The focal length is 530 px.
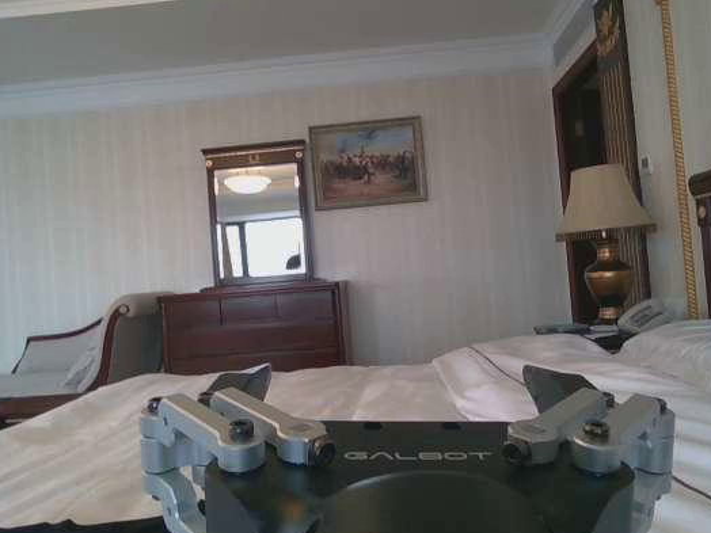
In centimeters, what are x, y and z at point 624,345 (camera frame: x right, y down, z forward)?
(89.1, 26.1, 173.0)

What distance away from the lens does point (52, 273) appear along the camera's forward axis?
386.3cm

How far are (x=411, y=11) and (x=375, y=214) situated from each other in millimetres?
1319

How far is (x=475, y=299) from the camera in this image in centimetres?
364.7

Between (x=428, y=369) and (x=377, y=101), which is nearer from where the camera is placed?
(x=428, y=369)

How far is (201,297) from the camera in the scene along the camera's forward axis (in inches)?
130.57

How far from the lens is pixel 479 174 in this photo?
364.8cm

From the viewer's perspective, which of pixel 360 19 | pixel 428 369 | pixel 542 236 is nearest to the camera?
pixel 428 369

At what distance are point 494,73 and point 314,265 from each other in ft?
6.020

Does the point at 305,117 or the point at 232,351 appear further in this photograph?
the point at 305,117

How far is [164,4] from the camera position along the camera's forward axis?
2880mm

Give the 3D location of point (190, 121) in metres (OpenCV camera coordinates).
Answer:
(-1.173, -1.037, 3.800)

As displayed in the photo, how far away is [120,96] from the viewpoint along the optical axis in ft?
12.592

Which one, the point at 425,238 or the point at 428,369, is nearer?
the point at 428,369

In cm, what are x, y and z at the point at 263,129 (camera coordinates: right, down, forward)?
(-64.6, -97.0, 376.1)

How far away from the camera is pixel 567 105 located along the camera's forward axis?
342.7 cm

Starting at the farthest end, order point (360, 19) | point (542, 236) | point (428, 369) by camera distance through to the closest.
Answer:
point (542, 236) > point (360, 19) > point (428, 369)

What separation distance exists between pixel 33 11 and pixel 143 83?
987 millimetres

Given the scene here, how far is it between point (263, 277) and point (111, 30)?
5.804ft

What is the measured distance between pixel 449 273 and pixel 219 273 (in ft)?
5.228

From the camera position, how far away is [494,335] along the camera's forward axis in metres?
3.630

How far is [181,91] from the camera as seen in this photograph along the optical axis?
3805 millimetres

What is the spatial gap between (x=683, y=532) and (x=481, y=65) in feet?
11.965
